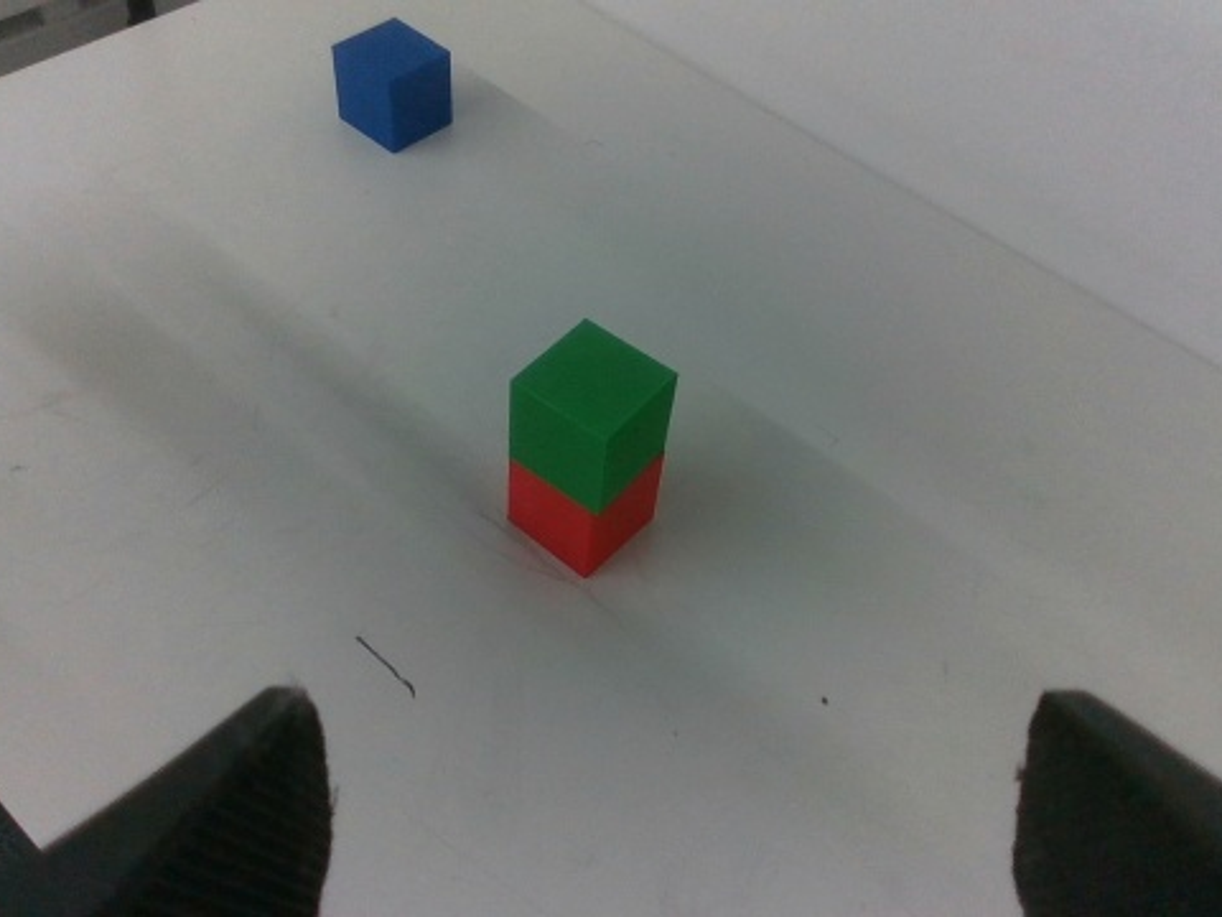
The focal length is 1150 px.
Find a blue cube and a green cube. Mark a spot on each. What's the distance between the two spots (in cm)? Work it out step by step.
Blue cube: pixel (393, 82), depth ≈ 66.9 cm
Green cube: pixel (594, 408), depth ≈ 46.2 cm
Offset in the image plane ≈ 23.1 cm
Depth offset = 66.9 − 46.2 = 20.7 cm
Distance = √(offset in the image plane² + depth offset²) = √(23.1² + 20.7²) = 31.0 cm
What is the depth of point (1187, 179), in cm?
63.2
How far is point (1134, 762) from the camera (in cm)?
9.8
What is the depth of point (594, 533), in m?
0.505
